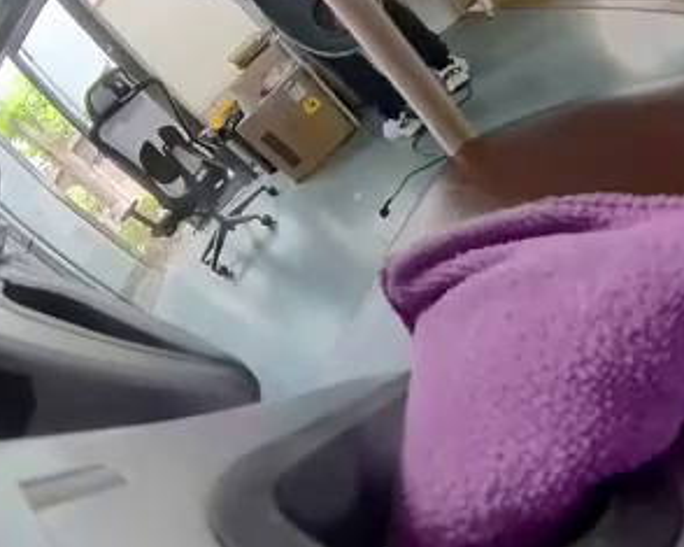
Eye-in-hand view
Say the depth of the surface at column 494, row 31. approx. 53.6 inches
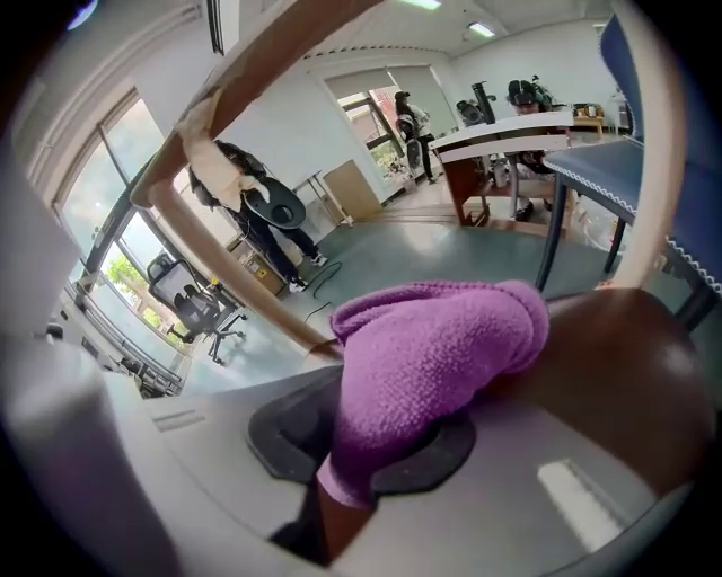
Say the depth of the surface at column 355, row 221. approx. 85.1 inches
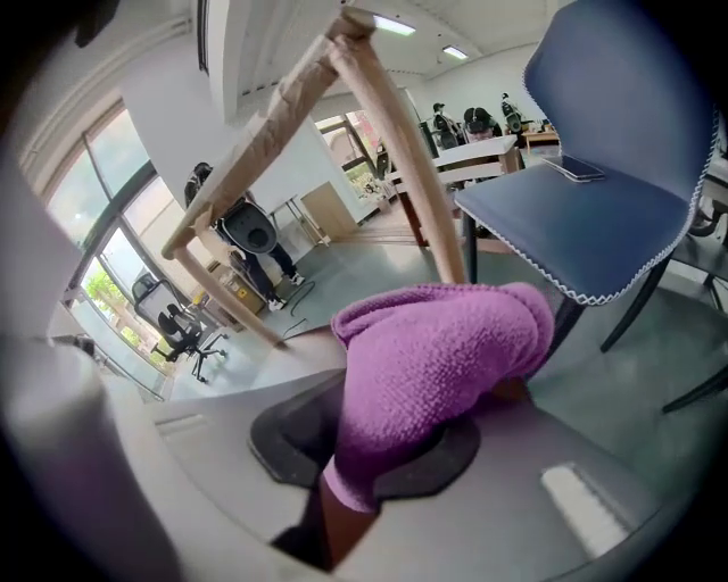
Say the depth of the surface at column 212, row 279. approx. 8.9 inches
